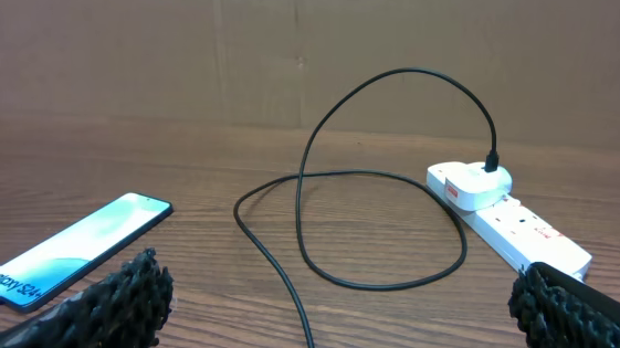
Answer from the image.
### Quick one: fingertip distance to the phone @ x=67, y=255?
I'd put it at 375mm.

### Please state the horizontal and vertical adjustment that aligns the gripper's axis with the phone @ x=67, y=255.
The gripper should go 274mm to the left and 166mm down.

